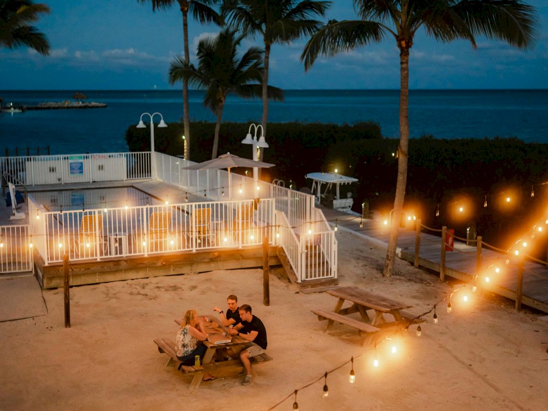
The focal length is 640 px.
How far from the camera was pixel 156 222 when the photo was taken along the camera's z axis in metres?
14.1

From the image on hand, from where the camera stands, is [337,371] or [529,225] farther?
[529,225]

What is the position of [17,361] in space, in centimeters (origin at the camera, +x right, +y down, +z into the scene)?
(-384, 233, 952)

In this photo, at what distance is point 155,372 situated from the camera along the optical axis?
9188mm

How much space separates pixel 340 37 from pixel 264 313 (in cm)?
620

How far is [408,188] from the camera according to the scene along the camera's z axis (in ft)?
74.2

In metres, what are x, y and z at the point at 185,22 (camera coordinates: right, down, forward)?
(-3.39, -6.98, 24.33)

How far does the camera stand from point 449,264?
14.6 metres

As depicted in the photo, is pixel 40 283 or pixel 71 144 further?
pixel 71 144

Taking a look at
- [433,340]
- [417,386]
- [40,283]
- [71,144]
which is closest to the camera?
[417,386]

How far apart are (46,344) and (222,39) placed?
50.0 ft

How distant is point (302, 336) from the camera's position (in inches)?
424

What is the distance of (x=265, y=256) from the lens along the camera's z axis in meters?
12.3

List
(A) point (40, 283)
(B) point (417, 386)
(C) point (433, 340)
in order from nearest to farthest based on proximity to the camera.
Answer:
(B) point (417, 386) → (C) point (433, 340) → (A) point (40, 283)

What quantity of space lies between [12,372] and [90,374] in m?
1.13

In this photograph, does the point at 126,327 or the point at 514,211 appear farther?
the point at 514,211

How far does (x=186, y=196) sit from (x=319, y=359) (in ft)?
37.6

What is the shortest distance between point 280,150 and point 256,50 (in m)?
6.55

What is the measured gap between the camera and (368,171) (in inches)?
944

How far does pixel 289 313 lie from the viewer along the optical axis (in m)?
12.0

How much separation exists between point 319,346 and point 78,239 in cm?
619

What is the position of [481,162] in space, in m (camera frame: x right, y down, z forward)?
(7.05, -1.47, 21.64)

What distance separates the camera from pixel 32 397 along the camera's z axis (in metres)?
8.40
